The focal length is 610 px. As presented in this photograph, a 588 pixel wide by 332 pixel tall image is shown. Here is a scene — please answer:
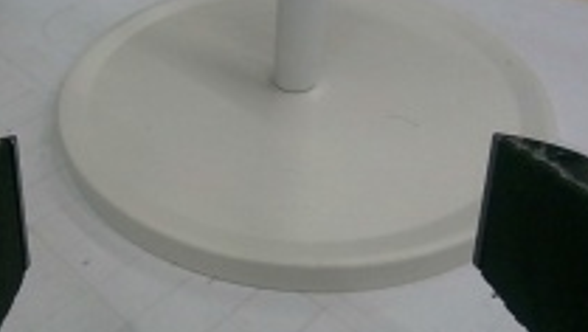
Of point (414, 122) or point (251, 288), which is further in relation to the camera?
point (414, 122)

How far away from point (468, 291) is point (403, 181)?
0.041 m

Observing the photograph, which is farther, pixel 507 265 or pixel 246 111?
pixel 246 111

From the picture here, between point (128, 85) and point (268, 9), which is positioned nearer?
point (128, 85)

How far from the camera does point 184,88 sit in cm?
26.1

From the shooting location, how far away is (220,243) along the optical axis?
0.638 ft

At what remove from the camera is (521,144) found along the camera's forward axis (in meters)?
0.100

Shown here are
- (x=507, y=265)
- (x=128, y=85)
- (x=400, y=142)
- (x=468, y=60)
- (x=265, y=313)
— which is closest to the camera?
(x=507, y=265)

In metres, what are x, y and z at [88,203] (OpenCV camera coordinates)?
(-0.077, 0.014, 0.221)

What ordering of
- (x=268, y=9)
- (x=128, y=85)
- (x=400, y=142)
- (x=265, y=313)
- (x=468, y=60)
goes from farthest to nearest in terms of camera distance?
(x=268, y=9), (x=468, y=60), (x=128, y=85), (x=400, y=142), (x=265, y=313)

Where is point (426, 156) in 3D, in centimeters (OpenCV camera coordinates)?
(4.6, -0.4, 23.2)

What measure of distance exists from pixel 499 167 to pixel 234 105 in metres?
0.161

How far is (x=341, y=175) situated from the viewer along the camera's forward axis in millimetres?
222

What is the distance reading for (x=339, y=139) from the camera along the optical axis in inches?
9.38

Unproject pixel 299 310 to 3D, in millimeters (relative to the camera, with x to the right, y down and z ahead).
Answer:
(1, 44, 192)

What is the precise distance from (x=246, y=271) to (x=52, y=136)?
0.115 m

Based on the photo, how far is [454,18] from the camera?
1.035ft

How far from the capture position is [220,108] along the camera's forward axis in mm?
251

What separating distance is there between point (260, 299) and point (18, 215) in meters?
0.108

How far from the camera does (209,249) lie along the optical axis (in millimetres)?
194

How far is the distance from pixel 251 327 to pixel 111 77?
138 mm

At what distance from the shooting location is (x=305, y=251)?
0.635ft

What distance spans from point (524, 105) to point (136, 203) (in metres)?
0.159
